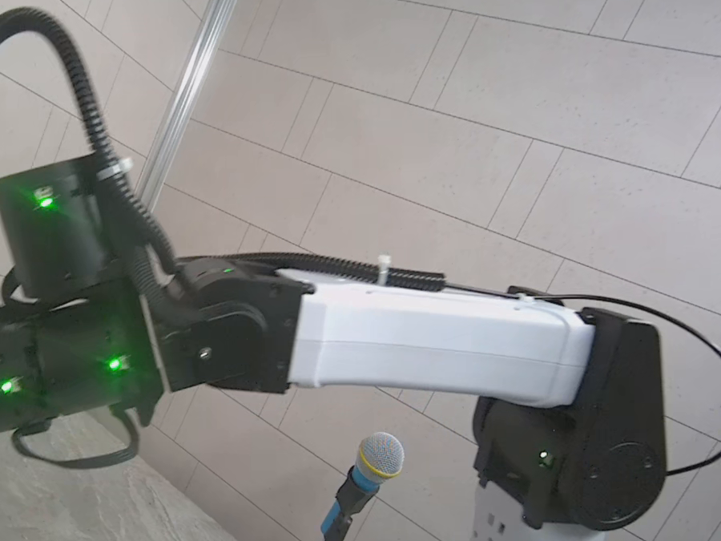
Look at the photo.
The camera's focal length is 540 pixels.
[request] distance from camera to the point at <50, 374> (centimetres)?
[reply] 25.5cm
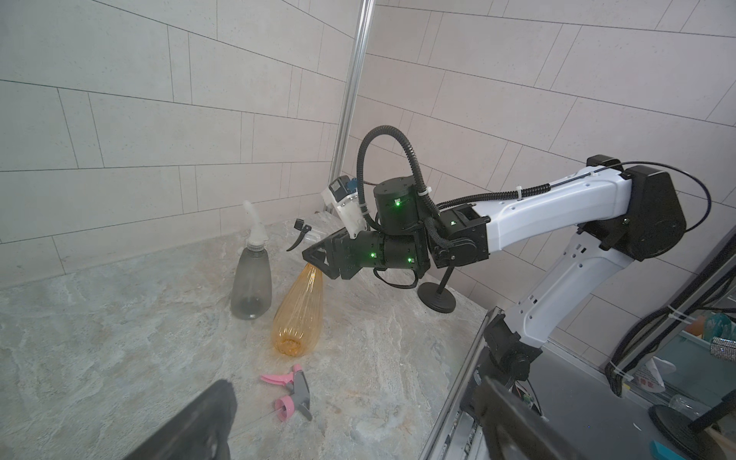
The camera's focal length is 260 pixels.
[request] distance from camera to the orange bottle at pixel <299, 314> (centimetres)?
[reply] 46.4cm
